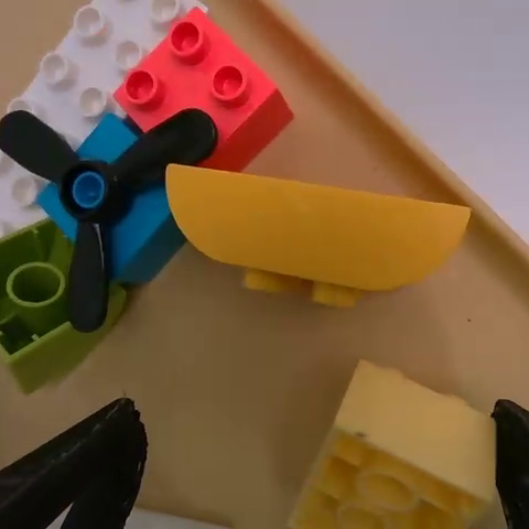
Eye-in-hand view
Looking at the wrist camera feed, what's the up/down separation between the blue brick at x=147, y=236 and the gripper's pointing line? Up 3.2 centimetres.
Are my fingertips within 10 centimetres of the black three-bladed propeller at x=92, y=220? Yes.
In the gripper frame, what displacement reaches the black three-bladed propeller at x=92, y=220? Left 5.3 centimetres, up 3.7 centimetres and forward 2.9 centimetres.
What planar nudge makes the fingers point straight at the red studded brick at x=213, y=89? Left 2.3 centimetres and up 6.6 centimetres.
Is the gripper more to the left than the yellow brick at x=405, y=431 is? Yes.
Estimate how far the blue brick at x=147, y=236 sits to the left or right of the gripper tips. Left 4.1 centimetres.
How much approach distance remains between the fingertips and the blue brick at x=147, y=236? Approximately 3.1 centimetres.
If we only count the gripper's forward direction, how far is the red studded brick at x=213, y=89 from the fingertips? Approximately 4.1 centimetres.
